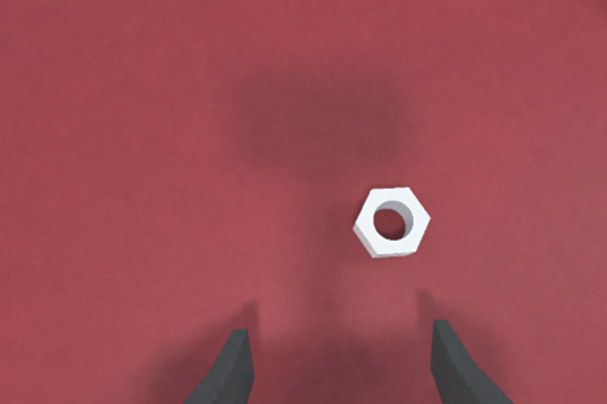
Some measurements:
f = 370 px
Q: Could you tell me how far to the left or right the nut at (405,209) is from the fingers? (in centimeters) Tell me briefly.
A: About 3 centimeters right.
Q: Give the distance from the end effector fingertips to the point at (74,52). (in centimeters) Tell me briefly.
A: Looks like 17 centimeters.
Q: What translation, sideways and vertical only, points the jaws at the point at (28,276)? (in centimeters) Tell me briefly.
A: Approximately 12 centimeters left and 2 centimeters up.
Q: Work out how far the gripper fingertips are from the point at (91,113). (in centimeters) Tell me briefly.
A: Around 14 centimeters to the point at (91,113).
